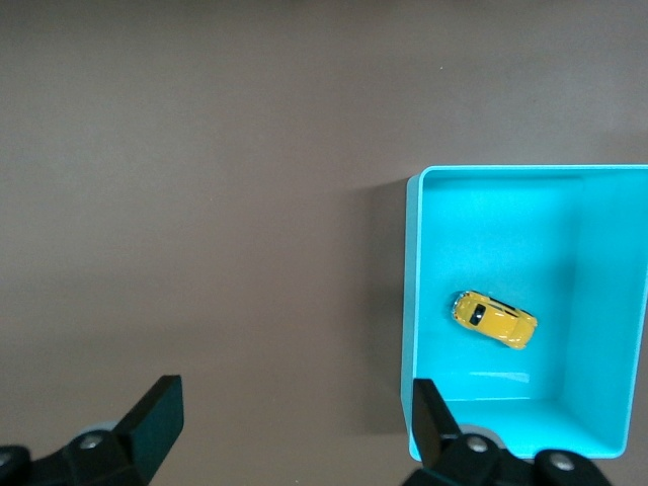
**What is the true length of the yellow beetle car at (480, 313), not its size in pixels?
A. 2.4 cm B. 21.6 cm C. 5.0 cm D. 10.3 cm**
D. 10.3 cm

**Does the yellow beetle car at (480, 313) have a width larger than 2 cm?
A. No B. Yes**
B. Yes

**How far apart are the yellow beetle car at (480, 313) and the teal bin at (545, 238) in real space, point to point?
A. 6.6 cm B. 24.9 cm C. 12.8 cm**
C. 12.8 cm

